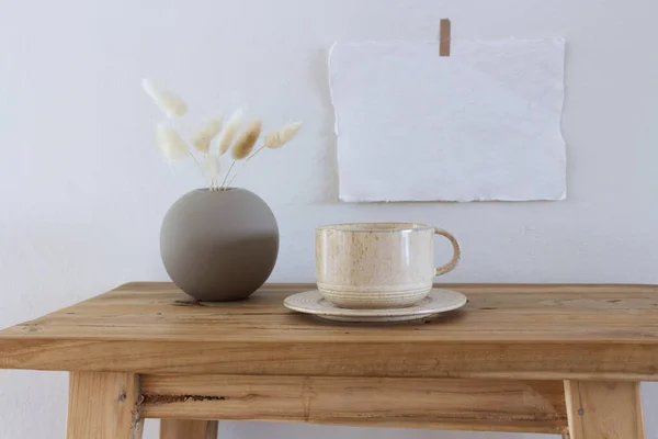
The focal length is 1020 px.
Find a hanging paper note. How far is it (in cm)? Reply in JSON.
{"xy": [450, 120], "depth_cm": 100.6}
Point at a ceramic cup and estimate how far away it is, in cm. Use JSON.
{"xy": [378, 263], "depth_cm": 79.6}
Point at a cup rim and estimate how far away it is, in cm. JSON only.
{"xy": [376, 227], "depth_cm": 86.7}
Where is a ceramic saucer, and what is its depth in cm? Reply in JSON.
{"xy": [375, 315], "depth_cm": 78.2}
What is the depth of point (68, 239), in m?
1.067
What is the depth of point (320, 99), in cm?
102.5
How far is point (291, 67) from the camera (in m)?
1.030
